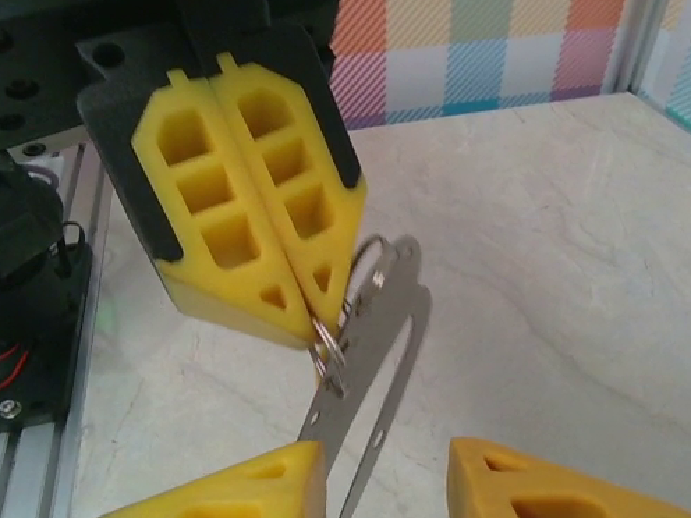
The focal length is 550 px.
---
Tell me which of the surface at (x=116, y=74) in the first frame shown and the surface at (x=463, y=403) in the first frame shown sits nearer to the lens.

The surface at (x=116, y=74) in the first frame shown.

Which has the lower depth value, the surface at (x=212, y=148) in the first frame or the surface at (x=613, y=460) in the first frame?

The surface at (x=212, y=148) in the first frame.

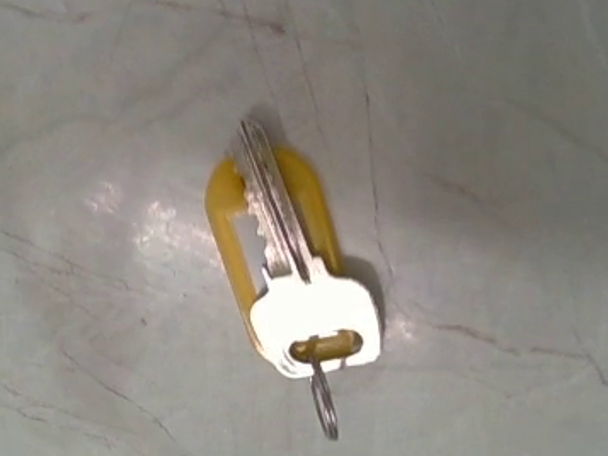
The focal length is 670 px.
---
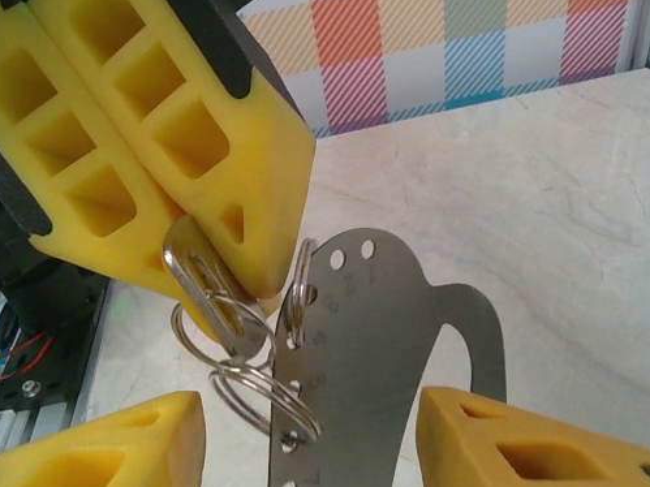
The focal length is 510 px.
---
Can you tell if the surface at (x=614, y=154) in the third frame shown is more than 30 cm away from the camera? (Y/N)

Y.

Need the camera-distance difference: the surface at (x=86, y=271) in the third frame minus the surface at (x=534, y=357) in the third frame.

Approx. 9.7 cm.

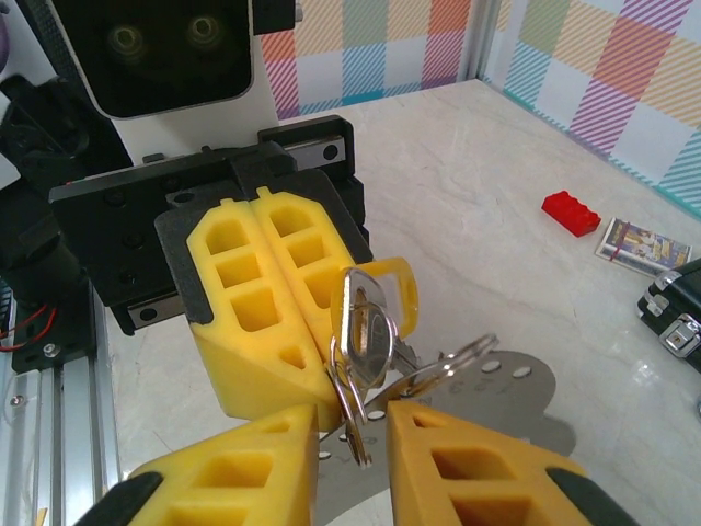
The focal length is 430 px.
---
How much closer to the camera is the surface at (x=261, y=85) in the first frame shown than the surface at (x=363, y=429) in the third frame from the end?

2.6 cm.

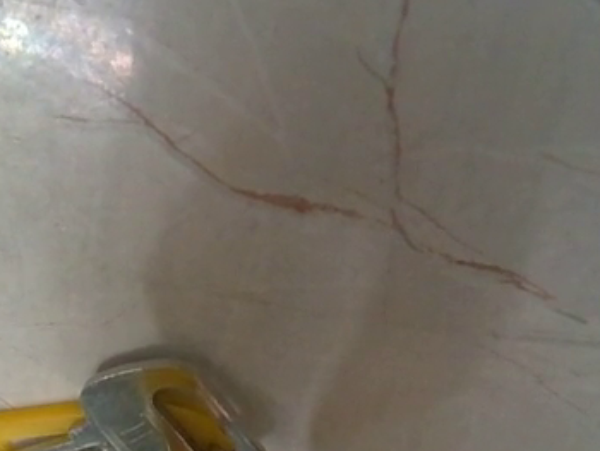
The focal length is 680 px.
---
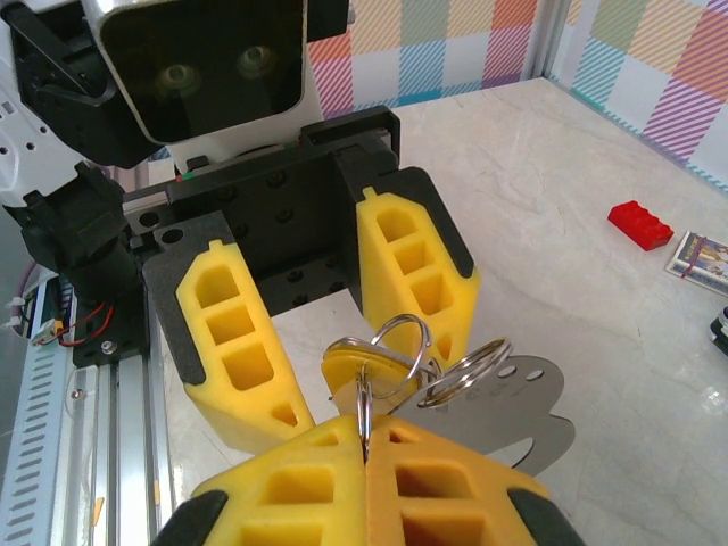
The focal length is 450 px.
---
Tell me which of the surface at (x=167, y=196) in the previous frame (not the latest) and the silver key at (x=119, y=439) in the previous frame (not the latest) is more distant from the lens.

The silver key at (x=119, y=439) in the previous frame (not the latest).

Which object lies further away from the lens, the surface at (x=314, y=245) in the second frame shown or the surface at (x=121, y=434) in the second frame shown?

The surface at (x=121, y=434) in the second frame shown.

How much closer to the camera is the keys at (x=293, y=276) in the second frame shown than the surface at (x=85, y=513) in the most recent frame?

21.3 cm.

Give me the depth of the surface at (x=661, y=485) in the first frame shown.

Approx. 33.9 cm.

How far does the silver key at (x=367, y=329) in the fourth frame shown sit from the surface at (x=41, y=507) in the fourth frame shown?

Approx. 36.7 cm.

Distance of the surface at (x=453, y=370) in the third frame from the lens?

Approx. 37.1 cm.

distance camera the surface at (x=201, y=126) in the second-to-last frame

Approx. 6.4 cm.

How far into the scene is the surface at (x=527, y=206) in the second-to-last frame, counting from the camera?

Approx. 6.7 cm.

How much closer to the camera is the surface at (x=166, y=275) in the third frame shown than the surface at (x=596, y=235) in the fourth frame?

44.3 cm.

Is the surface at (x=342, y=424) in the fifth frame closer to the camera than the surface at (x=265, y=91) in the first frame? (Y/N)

Y.

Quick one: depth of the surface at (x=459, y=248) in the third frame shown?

Approx. 47.4 cm.

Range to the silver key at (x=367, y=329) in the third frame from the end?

Approx. 9.5 cm.

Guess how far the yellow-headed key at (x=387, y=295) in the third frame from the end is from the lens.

Approx. 10.9 cm.

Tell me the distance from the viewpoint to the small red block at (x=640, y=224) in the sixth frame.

Approx. 51.5 cm.

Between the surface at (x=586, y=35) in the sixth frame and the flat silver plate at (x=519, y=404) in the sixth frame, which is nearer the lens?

The flat silver plate at (x=519, y=404) in the sixth frame.

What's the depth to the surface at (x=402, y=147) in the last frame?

Approx. 67.5 cm.

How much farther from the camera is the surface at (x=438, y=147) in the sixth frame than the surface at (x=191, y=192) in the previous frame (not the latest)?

60.2 cm.

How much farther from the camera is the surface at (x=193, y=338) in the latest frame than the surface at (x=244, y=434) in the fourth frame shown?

3.6 cm.

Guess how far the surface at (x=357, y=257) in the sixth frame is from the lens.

Approx. 15.4 cm.

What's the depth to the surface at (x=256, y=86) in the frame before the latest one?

Approx. 6.1 cm.

